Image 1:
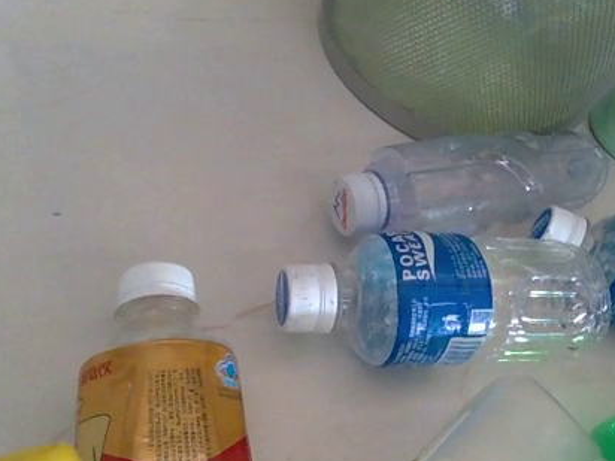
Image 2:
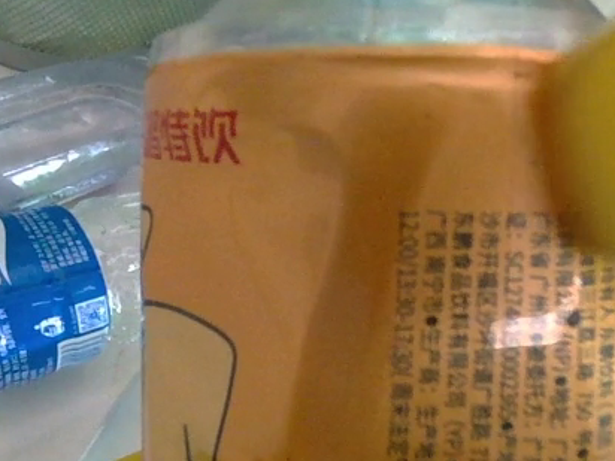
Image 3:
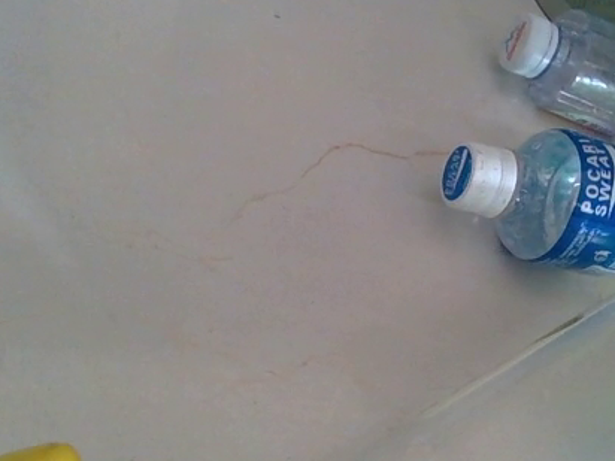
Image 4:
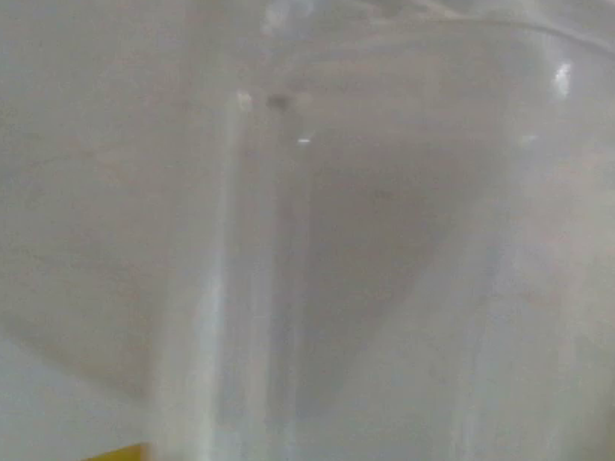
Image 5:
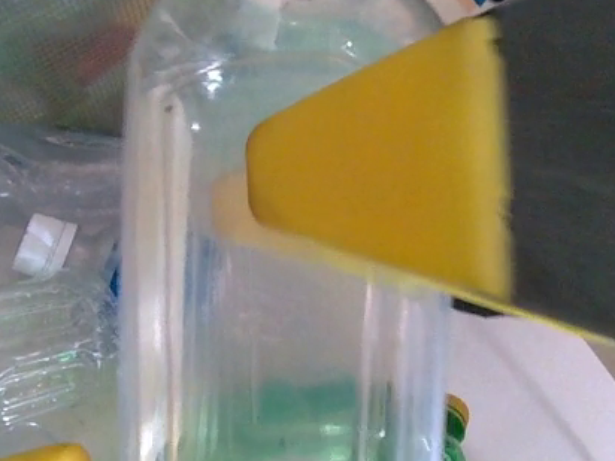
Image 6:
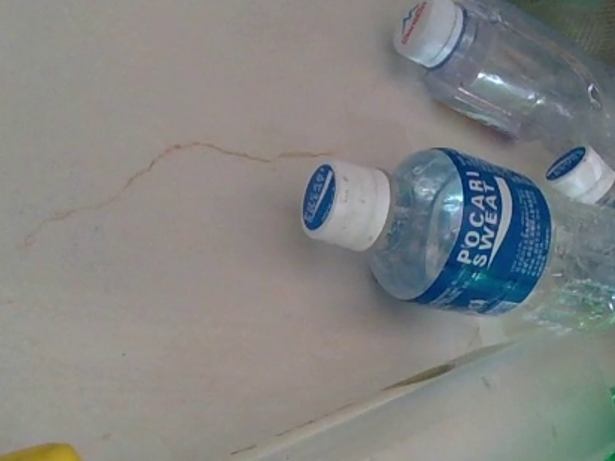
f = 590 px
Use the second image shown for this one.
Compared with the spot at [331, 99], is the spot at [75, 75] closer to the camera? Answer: Nope
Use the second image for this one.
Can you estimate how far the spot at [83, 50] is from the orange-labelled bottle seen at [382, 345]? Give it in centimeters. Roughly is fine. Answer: 31
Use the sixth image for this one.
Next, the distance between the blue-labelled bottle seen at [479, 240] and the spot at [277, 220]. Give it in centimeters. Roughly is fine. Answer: 8
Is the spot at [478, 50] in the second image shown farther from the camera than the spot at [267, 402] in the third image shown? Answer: Nope
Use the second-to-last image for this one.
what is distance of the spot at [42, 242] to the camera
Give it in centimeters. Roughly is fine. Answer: 29
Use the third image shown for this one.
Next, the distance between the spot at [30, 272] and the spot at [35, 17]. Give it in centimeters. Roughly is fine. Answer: 11
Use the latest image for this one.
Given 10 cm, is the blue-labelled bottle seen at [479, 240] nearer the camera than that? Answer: Nope
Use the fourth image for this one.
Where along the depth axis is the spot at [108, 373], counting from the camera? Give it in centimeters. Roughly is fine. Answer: 11
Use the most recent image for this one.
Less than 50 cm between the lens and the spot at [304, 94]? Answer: Yep
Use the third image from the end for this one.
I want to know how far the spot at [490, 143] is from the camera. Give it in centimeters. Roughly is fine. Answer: 10
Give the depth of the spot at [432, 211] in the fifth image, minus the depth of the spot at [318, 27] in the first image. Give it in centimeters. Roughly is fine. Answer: -35
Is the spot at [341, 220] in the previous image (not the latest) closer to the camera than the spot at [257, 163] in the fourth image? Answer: Yep
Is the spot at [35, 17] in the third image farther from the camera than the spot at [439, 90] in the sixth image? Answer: Nope
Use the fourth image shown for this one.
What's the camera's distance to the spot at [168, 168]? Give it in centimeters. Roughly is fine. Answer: 11
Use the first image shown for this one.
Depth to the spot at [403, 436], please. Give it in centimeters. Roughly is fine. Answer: 27
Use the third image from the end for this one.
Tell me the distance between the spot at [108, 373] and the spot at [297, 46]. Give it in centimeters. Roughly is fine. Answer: 7
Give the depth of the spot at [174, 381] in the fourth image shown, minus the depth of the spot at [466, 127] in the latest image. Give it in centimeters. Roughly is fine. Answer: -20
